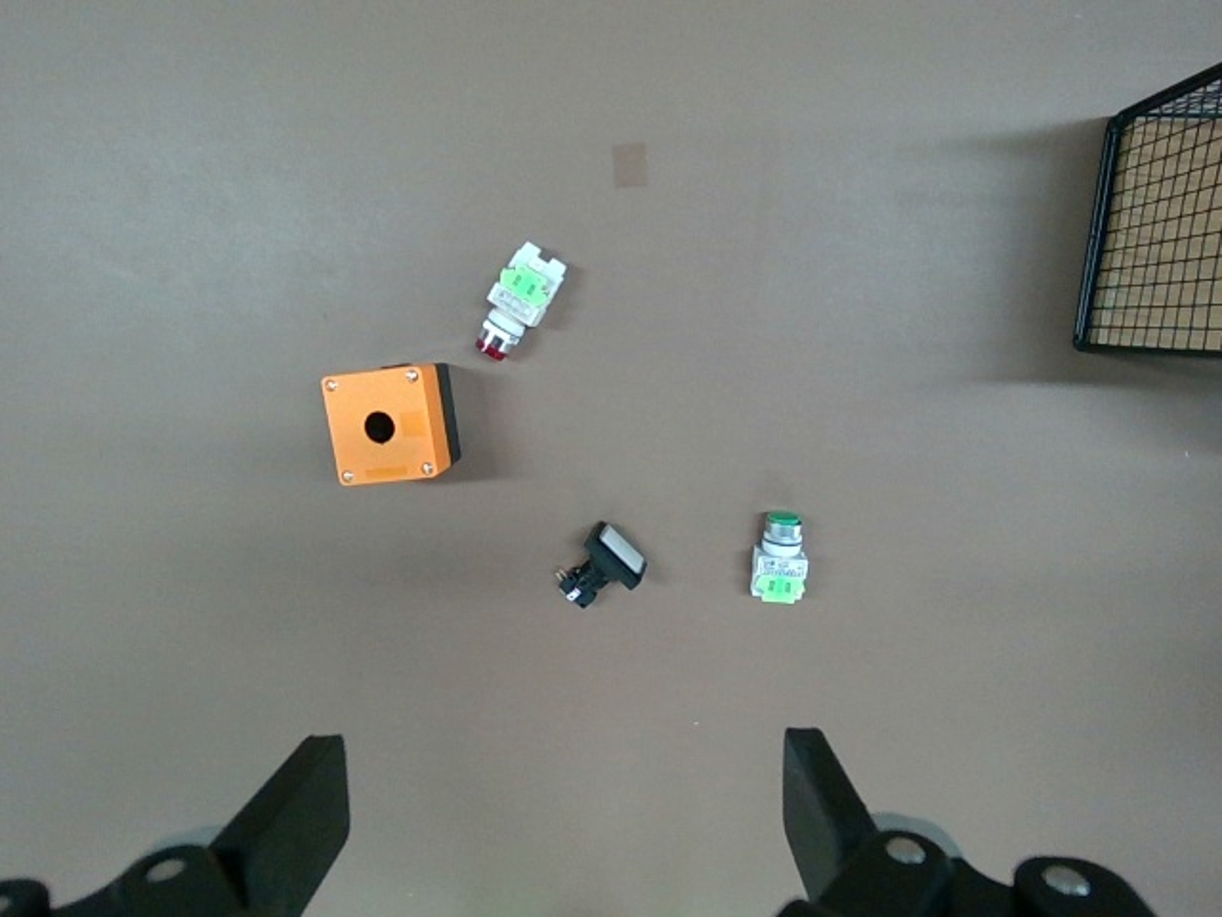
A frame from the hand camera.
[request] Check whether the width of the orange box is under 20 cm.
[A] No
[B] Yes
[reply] B
